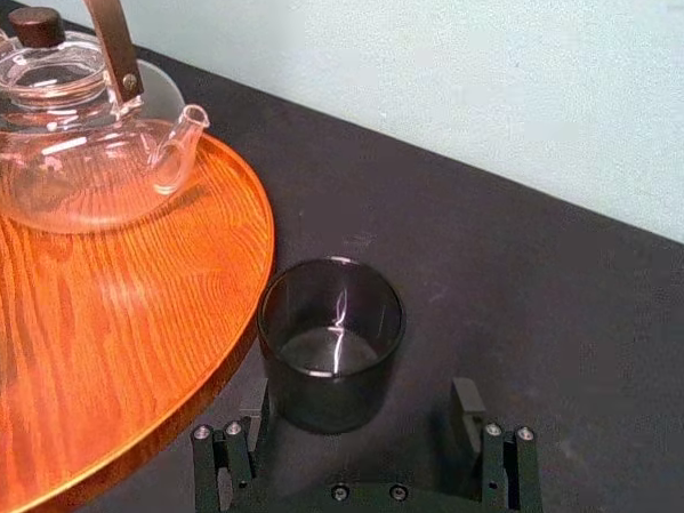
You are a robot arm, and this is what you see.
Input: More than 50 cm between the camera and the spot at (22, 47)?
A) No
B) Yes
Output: A
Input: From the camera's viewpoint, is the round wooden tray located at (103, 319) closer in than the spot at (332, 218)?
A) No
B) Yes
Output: B
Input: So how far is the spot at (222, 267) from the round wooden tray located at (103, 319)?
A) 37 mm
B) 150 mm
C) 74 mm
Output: C
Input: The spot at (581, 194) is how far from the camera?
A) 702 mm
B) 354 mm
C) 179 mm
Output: B
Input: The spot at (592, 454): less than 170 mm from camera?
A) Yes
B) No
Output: B
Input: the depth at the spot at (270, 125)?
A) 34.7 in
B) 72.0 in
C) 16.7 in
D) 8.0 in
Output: C
